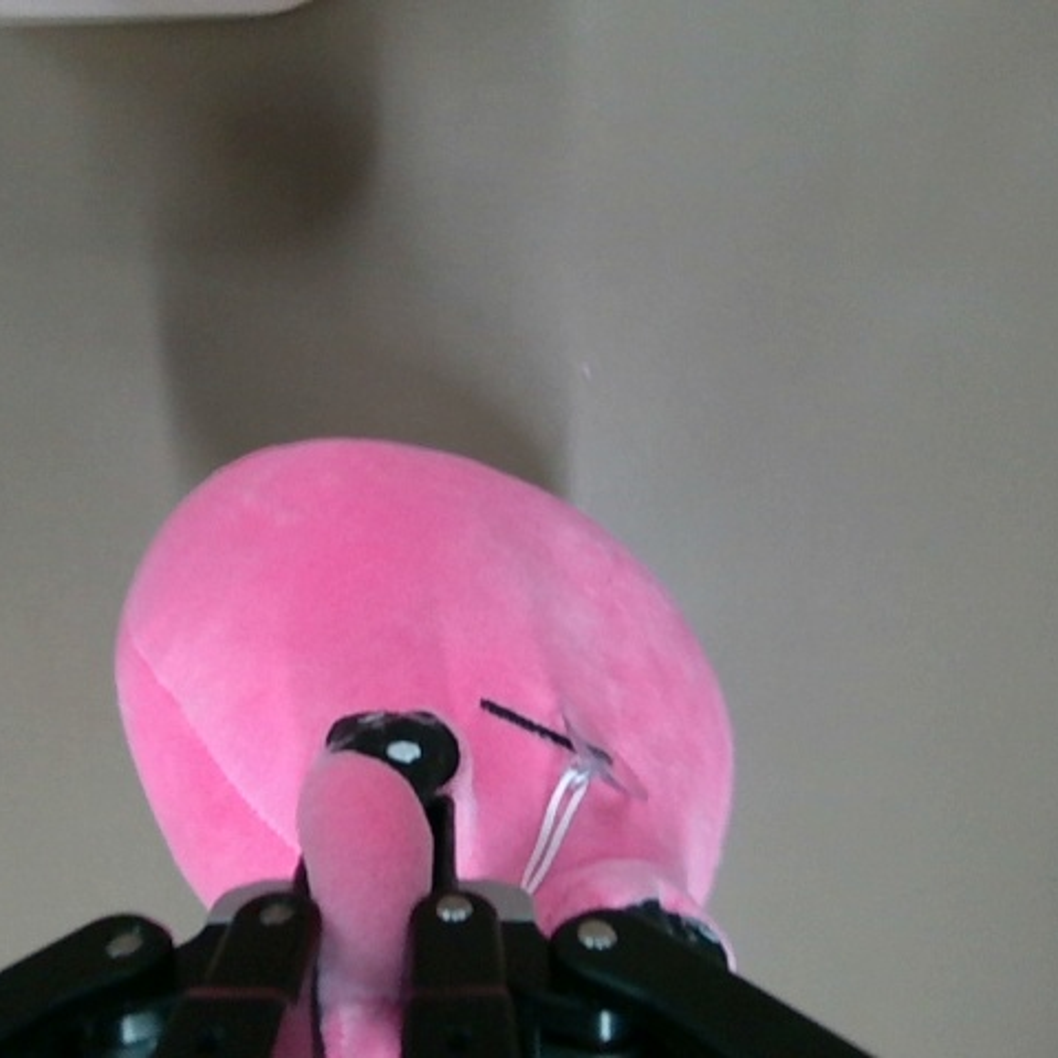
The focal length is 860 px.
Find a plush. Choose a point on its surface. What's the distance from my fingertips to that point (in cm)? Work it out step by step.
Where the fingertips would meet: pixel (385, 843), depth ≈ 16.4 cm
Plush: pixel (336, 578), depth ≈ 20.0 cm
Forward = object depth − fingertip depth = 20.0 − 16.4 = 3.6 cm
Right of the fingertips ≈ -1.4 cm
Down from the fingertips ≈ -4.9 cm
Total distance = √(forward² + right² + down²) = √(3.6² + (-1.4)² + (-4.9)²) = 6.2 cm
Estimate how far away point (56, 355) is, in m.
0.40
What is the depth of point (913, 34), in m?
0.38
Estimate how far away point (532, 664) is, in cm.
18.6
